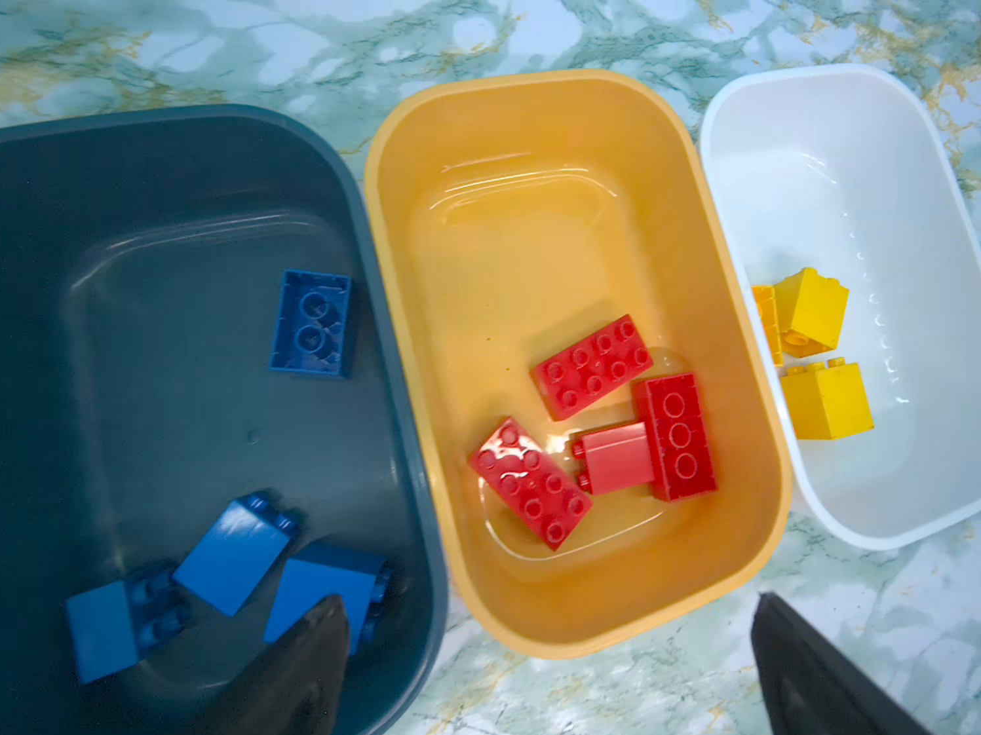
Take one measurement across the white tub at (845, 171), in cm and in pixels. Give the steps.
True span ≈ 24.6 cm
Edge pixels: (811, 67), (933, 533)
Span in the image = sqrt((933 - 811)^2 + (533 - 67)^2) = 482 px
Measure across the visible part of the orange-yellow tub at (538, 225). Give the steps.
True span ≈ 24.4 cm
Edge pixels: (521, 76), (646, 631)
Span in the image = sqrt((646 - 521)^2 + (631 - 76)^2) = 569 px
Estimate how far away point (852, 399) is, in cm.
26.1
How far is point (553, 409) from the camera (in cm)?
24.7
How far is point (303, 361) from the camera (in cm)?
22.4
